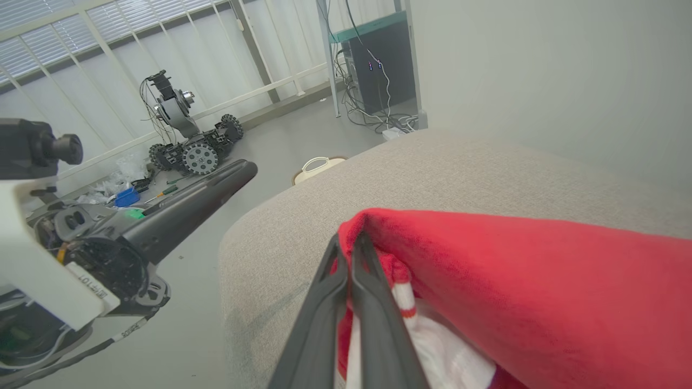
How far from the point at (261, 228) is the point at (193, 138)?
A) 8.8 ft
B) 5.0 ft
C) 15.4 ft
B
What's farther from the viewpoint: the point at (131, 256) or the point at (134, 22)?
A) the point at (131, 256)
B) the point at (134, 22)
B
depth from camera for the point at (193, 138)
A) 5.4 ft
B) 0.5 ft
C) 2.5 ft
D) 1.1 ft
A
Please estimate how far the point at (244, 115) lies from the point at (205, 69).
A) 0.5 ft
B) 1.4 ft
C) 0.3 ft
D) 0.9 ft
B
I'd like the distance from the camera to the point at (244, 115).
A) 7.5 ft
B) 4.7 ft
A
